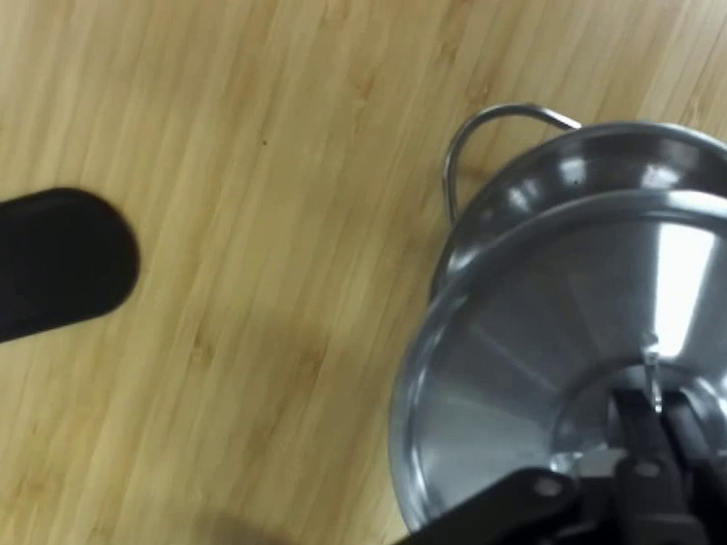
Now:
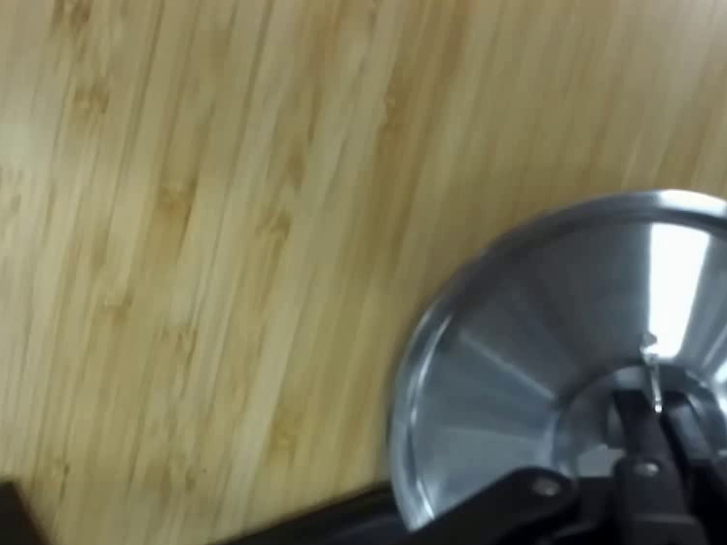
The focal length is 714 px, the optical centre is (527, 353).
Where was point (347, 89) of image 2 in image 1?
out of view
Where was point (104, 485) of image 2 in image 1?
out of view
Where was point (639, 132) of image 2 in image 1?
out of view
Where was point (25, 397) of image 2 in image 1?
out of view
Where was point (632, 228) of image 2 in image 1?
moved
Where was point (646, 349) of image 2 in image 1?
moved
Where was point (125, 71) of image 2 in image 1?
out of view
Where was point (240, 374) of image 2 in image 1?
out of view
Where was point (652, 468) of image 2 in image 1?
on the gripper
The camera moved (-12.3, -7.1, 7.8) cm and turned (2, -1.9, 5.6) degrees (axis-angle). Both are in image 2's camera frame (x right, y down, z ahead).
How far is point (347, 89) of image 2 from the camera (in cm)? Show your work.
Same point in image 1: out of view, so can't triangulate
Estimated depth ≈ 16.8 cm
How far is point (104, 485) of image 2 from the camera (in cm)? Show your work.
Same point in image 1: out of view, so can't triangulate
Estimated depth ≈ 18.7 cm
